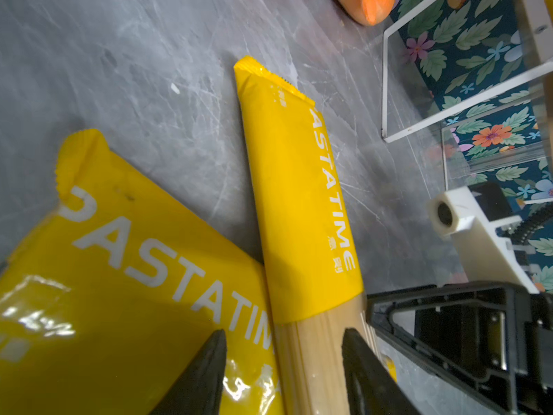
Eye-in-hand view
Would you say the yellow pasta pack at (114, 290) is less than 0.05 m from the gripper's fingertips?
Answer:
no
